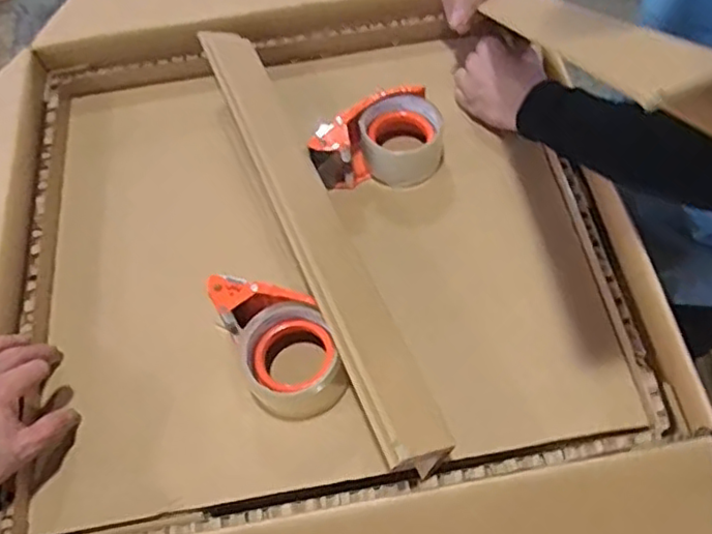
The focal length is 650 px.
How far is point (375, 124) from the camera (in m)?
0.66
